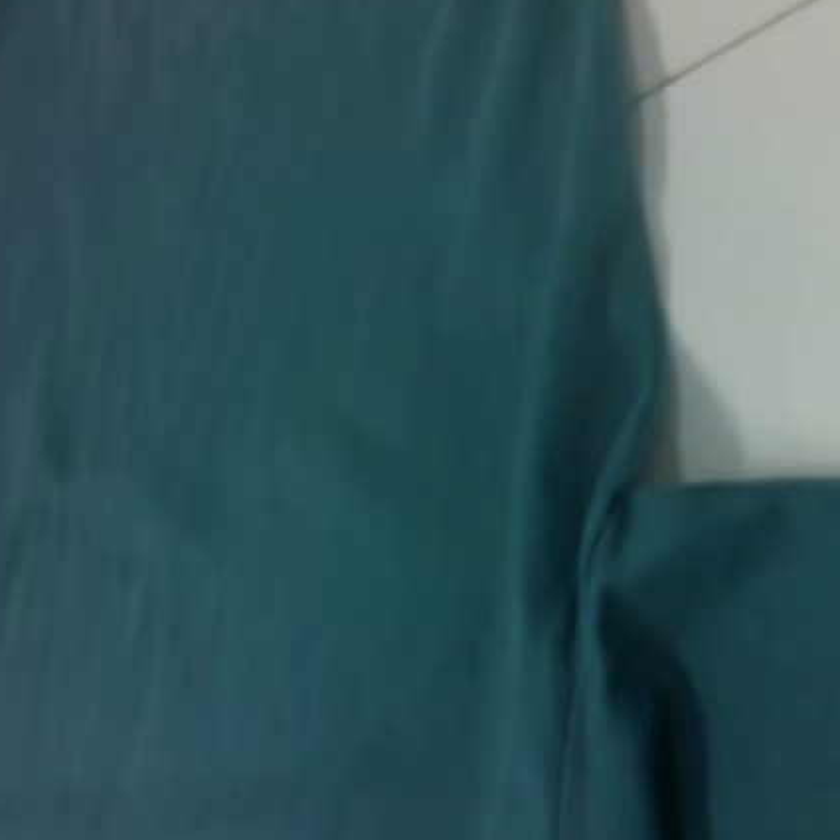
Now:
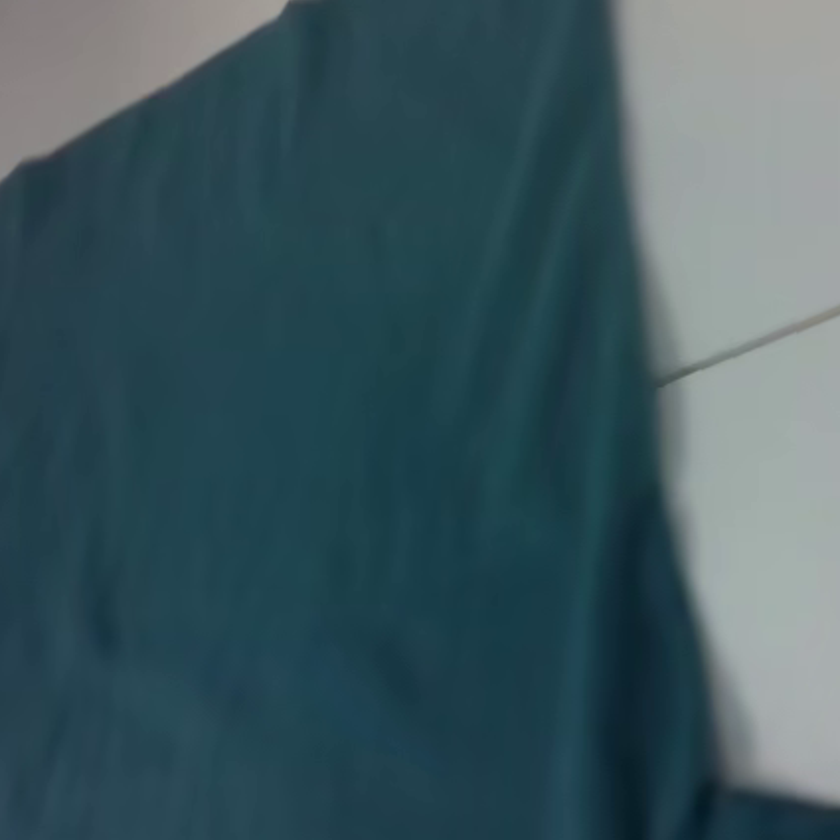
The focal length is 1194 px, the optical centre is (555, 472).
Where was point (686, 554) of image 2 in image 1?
[668, 281]
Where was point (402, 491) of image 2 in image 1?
[360, 263]
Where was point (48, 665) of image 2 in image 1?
[8, 491]
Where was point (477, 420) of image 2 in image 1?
[438, 176]
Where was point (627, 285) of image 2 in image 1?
[599, 2]
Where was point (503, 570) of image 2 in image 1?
[467, 329]
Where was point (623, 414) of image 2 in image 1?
[596, 141]
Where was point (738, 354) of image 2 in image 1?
[725, 56]
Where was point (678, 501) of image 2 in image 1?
[659, 226]
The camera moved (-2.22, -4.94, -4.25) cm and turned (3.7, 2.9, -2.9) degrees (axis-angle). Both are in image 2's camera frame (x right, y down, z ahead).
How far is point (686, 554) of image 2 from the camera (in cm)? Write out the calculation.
Match in image 1: (668, 281)
Lens distortion: small
Corrected for the turn = (668, 281) rotated by (-3.7, -2.9, 2.9) degrees = (614, 364)
Parallax in y = 364 - 554 = -190 px
Pixels from centre = 364 - 472 = -108 px
Depth = (focal length * move down - pixels from centre * move ahead) / parallax = (1194 * (-4.94) - (-108) * (-4.25)) / (-190) = (-5898.36 - 459) / (-190) = -6357.36 / (-190) = 33.5 cm
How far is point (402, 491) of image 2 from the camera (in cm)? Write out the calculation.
Match in image 1: (360, 263)
Lens distortion: small
Corrected for the turn = (360, 263) rotated by (-3.7, -2.9, 2.9) degrees = (308, 329)
Parallax in y = 329 - 491 = -162 px
Pixels from centre = 329 - 472 = -143 px
Depth = (focal length * move down - pixels from centre * move ahead) / parallax = (1194 * (-4.94) - (-143) * (-4.25)) / (-162) = (-5898.36 - 607.75) / (-162) = -6506.11 / (-162) = 40.2 cm
